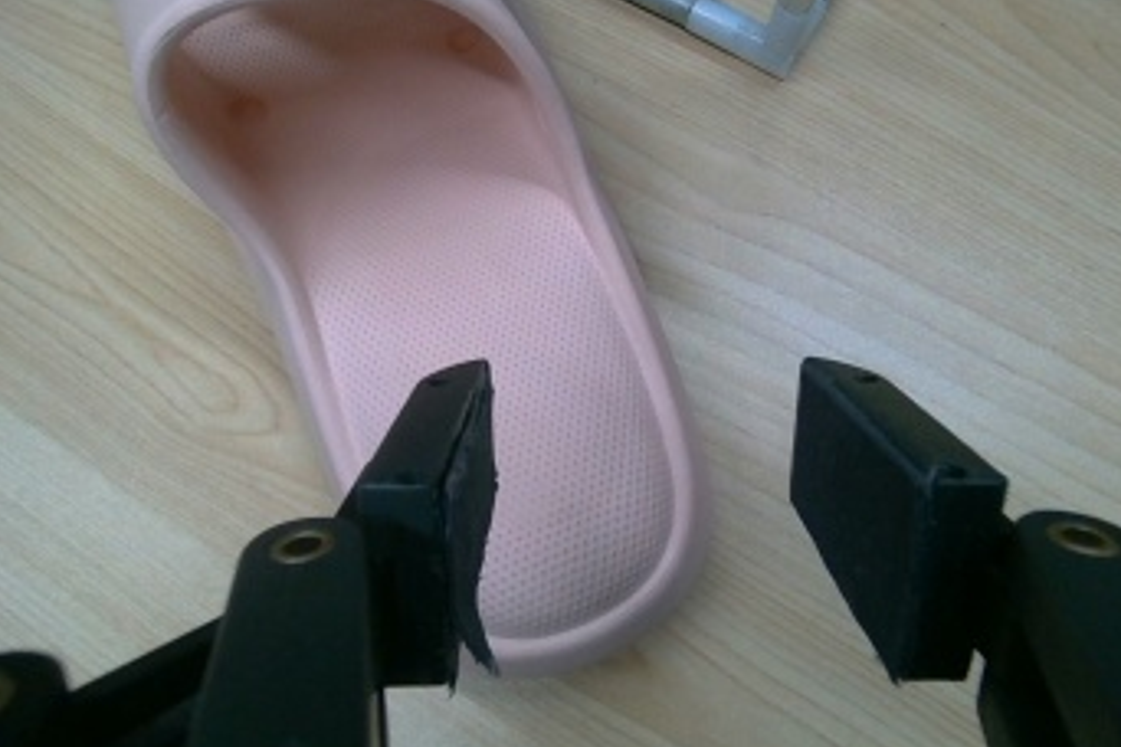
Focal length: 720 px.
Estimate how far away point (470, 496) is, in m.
0.080
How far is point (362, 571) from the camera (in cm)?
6.4
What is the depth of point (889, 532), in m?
0.077
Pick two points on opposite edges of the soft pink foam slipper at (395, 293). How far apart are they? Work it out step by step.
Physical size ~ 8.4 cm
Edge pixels: (286, 350), (595, 191)
Apparent size = sqrt((595 - 286)**2 + (350 - 191)**2) = 348 px
